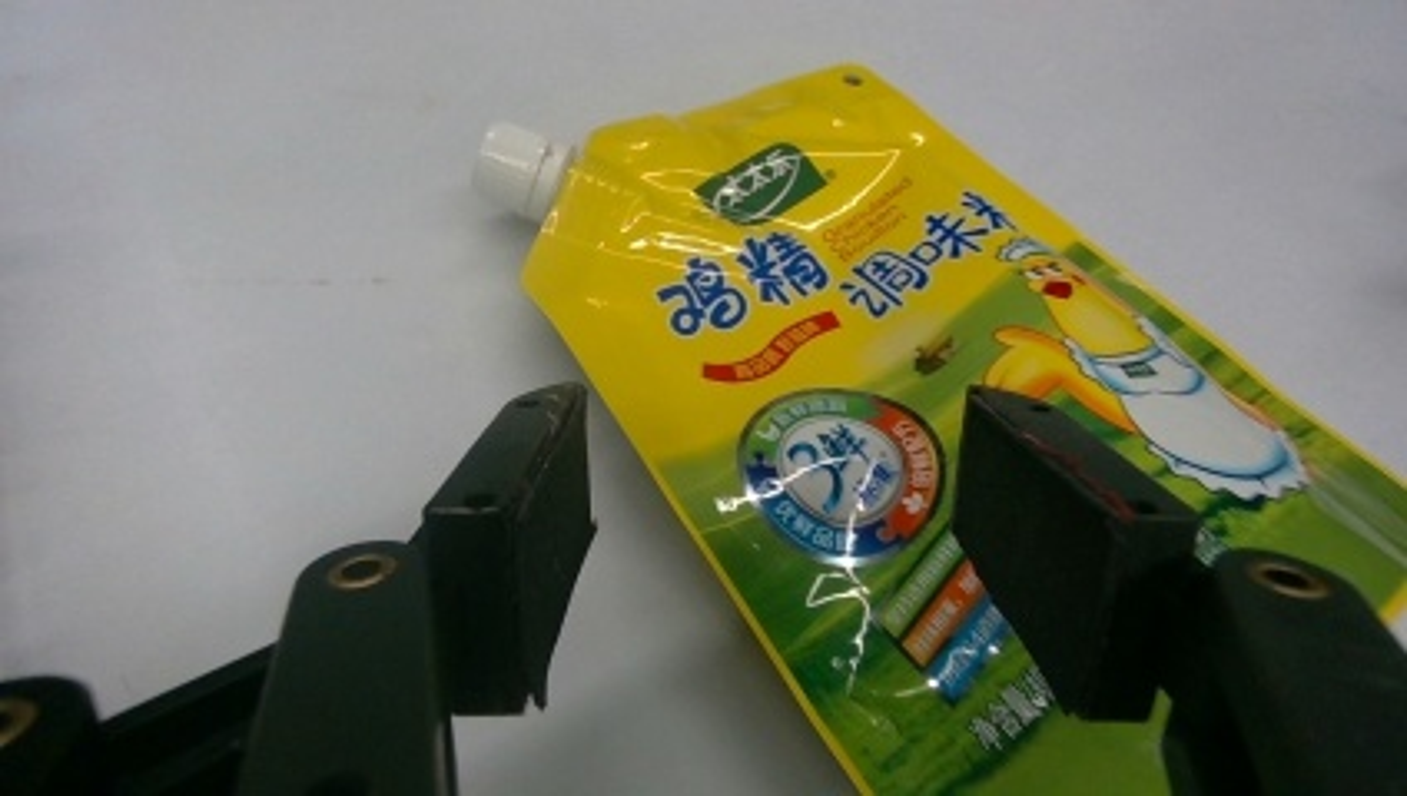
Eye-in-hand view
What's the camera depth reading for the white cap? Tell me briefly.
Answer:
Roughly 17.8 centimetres.
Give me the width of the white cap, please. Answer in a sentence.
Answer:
That'd be about 2.2 centimetres.
